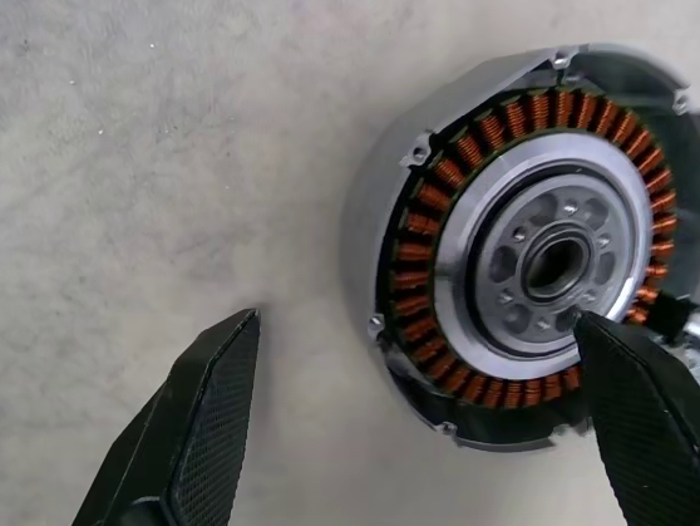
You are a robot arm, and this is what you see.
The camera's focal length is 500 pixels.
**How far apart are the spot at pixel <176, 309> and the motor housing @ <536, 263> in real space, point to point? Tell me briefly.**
Straight line: 7.9cm.

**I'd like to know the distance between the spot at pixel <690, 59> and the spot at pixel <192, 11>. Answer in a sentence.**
I get 13.3cm.

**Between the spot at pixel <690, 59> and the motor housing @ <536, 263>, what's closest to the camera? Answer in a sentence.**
That would be the motor housing @ <536, 263>.

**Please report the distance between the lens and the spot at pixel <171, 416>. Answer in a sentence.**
The camera is 7.0cm from the spot at pixel <171, 416>.

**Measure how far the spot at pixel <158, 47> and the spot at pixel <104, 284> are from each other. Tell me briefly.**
Close to 4.9cm.

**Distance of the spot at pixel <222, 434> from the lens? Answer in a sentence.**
I'd say 8.0cm.

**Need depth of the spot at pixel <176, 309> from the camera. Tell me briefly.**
Around 10.8cm.

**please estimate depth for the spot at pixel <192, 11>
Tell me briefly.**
9.6cm or so.

